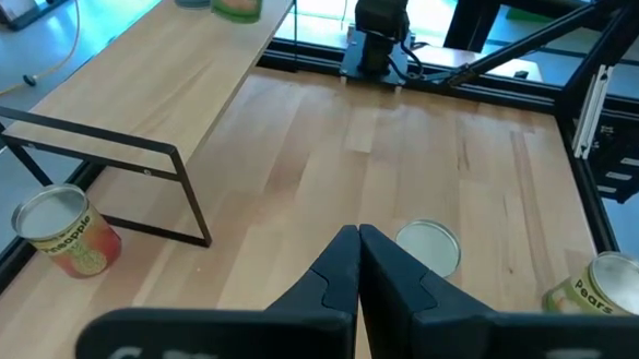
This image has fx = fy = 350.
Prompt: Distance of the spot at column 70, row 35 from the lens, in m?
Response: Approximately 2.211 m

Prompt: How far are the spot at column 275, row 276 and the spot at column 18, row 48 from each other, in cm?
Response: Approximately 256.9 cm

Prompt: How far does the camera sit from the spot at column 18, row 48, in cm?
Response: Approximately 209.4 cm

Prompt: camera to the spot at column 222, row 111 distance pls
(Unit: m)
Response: Approximately 0.409 m

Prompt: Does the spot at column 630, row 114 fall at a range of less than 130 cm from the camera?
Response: Yes

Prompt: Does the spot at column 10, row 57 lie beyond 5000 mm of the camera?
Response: No

